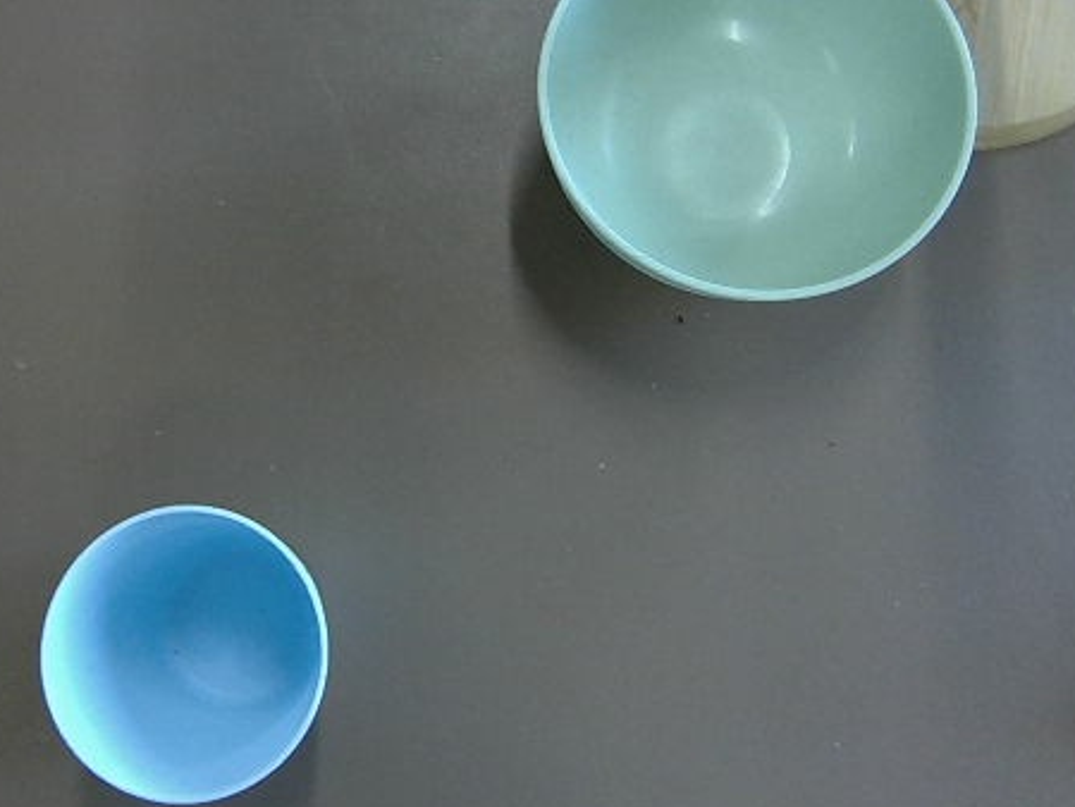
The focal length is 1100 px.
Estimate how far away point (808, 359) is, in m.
0.384
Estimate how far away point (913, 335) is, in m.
0.384
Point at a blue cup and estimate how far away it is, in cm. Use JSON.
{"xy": [185, 624], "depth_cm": 37.4}
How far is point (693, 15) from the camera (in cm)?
38.8
